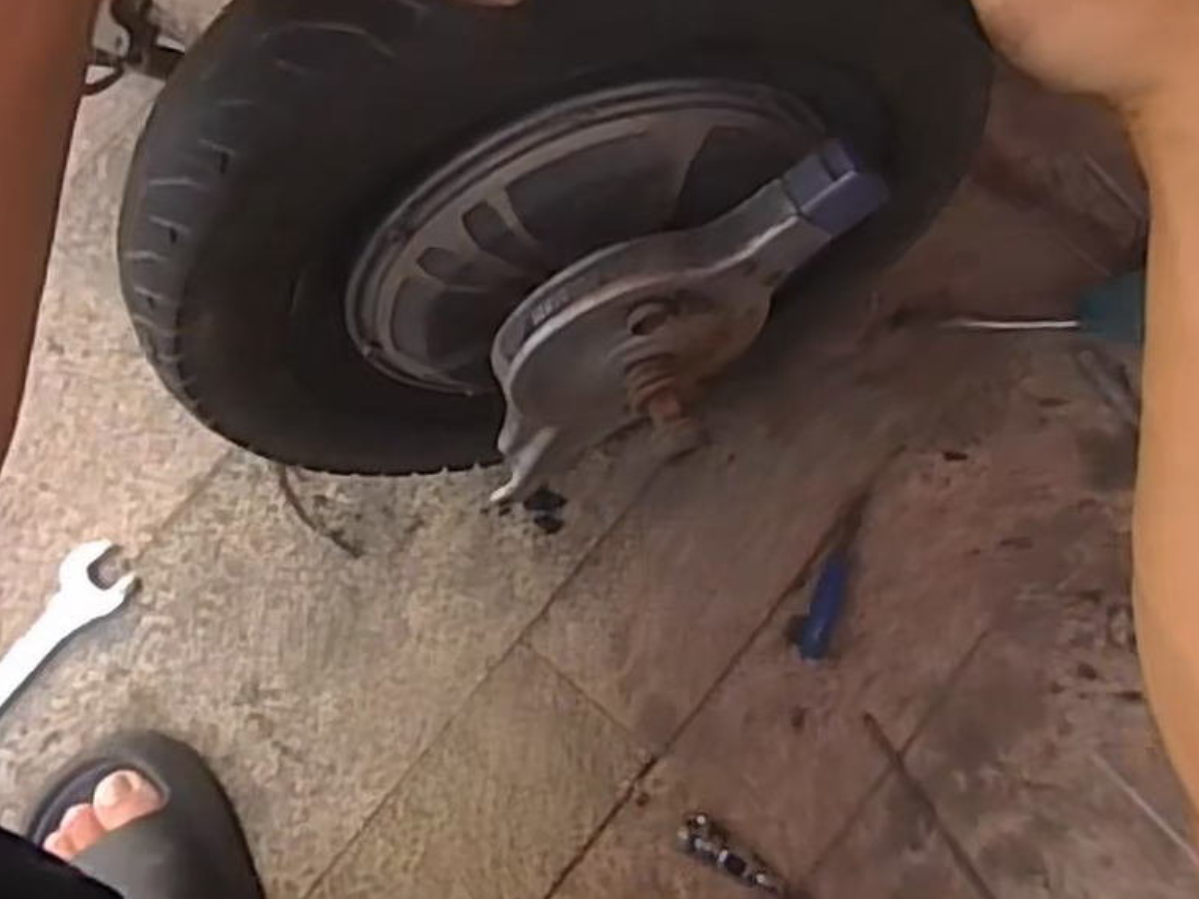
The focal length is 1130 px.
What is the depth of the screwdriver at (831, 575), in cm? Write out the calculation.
Opposite edges: (864, 491), (808, 660)
True size parallel to the image plane ≈ 10.0 cm
Size in the image = √((864 − 808)² + (660 − 491)²) = 178 px
Distance = focal length × true size ÷ size in the image = 1130 × 10.0 ÷ 178 = 63.5 cm
